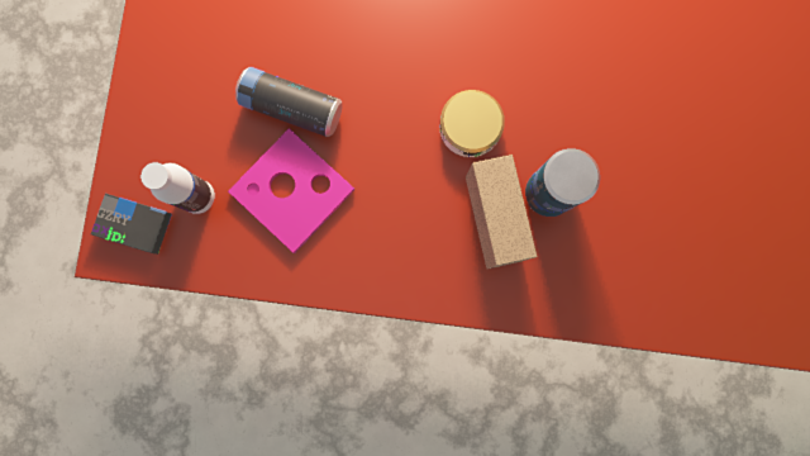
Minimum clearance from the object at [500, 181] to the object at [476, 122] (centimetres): 2.4
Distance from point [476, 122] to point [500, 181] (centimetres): 10.9
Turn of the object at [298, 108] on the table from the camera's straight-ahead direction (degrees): 70
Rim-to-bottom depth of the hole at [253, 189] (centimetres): 0.5
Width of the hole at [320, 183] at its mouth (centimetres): 2.7
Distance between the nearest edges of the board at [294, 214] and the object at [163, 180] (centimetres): 2.2
